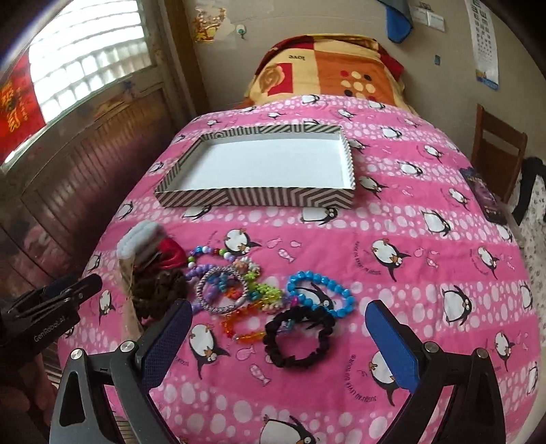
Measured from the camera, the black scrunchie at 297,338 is 190mm away.
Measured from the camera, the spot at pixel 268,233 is 275mm away.
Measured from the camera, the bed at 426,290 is 193mm away.
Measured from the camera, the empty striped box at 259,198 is 291mm away.
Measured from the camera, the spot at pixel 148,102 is 503mm away.
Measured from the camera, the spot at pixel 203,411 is 148mm away.
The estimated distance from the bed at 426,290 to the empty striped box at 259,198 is 250mm.
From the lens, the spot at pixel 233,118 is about 532mm away.
